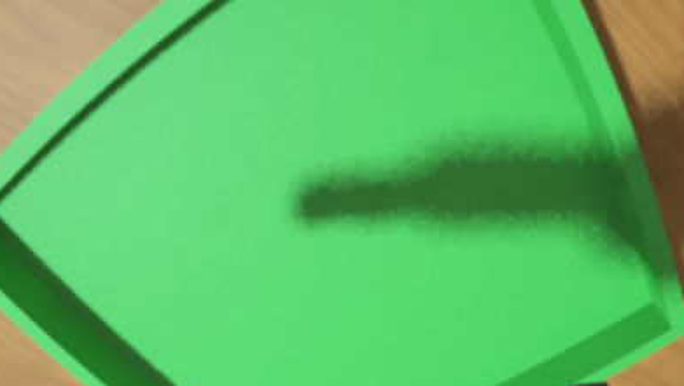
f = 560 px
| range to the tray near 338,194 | 18 centimetres |
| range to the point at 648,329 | 20 centimetres |
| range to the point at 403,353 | 21 centimetres |
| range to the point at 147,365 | 21 centimetres |
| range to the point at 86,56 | 16 centimetres |
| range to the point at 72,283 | 19 centimetres |
